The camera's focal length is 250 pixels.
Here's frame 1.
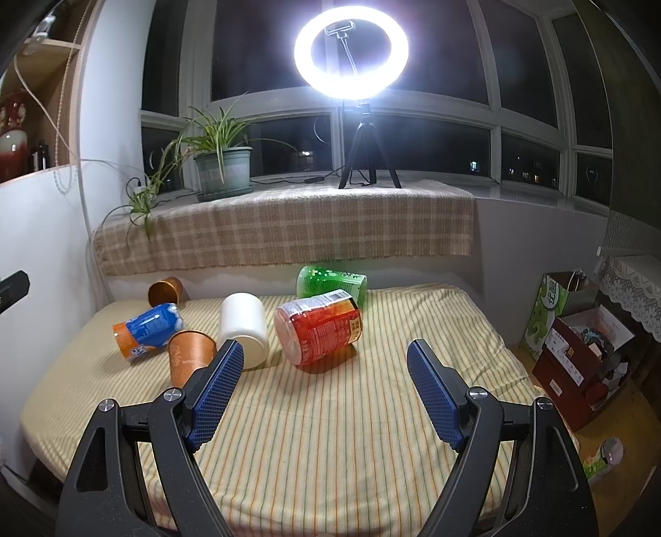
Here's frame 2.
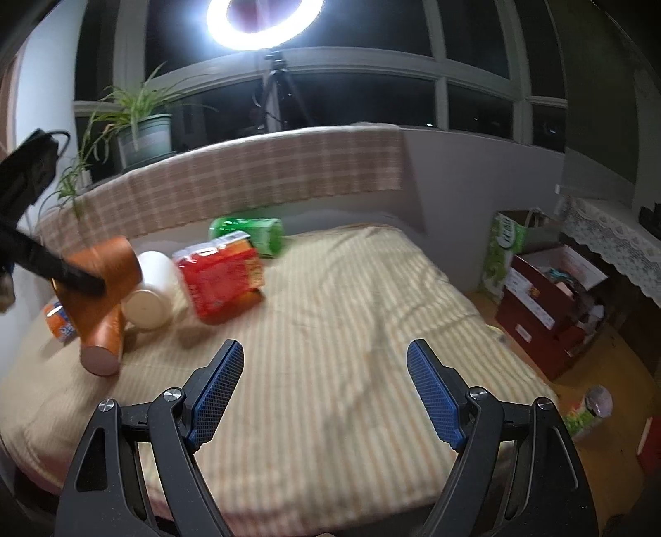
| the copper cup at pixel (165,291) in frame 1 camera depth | 45.7 centimetres |
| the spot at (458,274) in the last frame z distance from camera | 62.3 centimetres |
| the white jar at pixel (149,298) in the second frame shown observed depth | 24.1 centimetres |
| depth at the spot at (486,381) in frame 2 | 16.9 centimetres |
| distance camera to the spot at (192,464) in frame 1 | 4.5 centimetres |
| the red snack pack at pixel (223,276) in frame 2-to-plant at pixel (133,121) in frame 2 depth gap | 9.0 centimetres |
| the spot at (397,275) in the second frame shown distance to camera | 31.8 centimetres |
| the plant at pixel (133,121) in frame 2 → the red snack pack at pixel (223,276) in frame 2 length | 45.6 centimetres |
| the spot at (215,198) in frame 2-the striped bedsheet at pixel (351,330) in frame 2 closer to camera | the striped bedsheet at pixel (351,330) in frame 2 |
